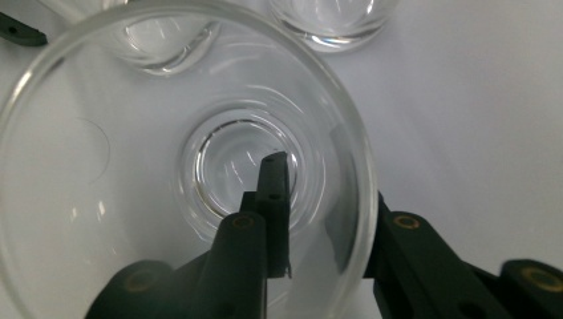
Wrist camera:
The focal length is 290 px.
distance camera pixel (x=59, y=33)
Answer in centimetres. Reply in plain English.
The z-distance from the camera to pixel (x=59, y=33) is 16.2 cm.

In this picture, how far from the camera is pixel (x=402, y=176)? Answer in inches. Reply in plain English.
Pixel (x=402, y=176) has a depth from the camera of 5.4 in.

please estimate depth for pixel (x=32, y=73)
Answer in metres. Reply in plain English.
Along the camera's viewing axis, pixel (x=32, y=73) is 0.159 m out.

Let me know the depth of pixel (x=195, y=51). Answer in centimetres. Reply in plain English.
Pixel (x=195, y=51) sits 15.2 cm from the camera.

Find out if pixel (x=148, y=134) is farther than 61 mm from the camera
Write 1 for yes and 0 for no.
1

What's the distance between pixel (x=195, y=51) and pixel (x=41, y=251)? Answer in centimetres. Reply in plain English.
The segment joining pixel (x=195, y=51) and pixel (x=41, y=251) has a length of 12.8 cm.

